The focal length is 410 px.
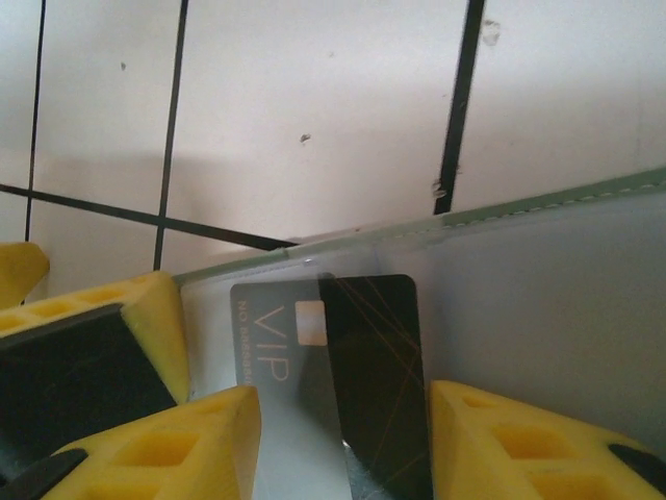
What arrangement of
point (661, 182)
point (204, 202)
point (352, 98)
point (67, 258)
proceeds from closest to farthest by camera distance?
point (661, 182)
point (352, 98)
point (204, 202)
point (67, 258)

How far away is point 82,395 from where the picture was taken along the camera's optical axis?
0.289ft

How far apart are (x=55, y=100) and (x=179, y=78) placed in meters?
0.08

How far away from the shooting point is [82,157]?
0.17 meters

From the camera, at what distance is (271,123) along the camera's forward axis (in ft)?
0.40

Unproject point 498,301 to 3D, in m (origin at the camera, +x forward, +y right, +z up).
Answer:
(0.089, 0.036, -0.010)

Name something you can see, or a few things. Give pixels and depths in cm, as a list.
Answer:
- card holder (541, 281): 8.5 cm
- black credit card (369, 354): 10.0 cm

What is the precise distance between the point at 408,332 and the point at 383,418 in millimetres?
22

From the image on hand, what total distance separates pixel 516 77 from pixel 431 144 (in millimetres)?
22

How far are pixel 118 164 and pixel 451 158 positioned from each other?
0.13m

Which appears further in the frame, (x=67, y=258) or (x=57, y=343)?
(x=67, y=258)

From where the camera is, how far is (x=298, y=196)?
116mm

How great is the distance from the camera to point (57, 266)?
0.18 meters

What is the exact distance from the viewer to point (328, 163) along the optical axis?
0.11 m

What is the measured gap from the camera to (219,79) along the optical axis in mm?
132

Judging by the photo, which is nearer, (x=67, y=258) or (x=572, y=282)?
(x=572, y=282)

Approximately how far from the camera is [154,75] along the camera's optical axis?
14.8 centimetres

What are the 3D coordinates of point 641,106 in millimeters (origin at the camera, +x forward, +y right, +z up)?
(76, 58, 28)
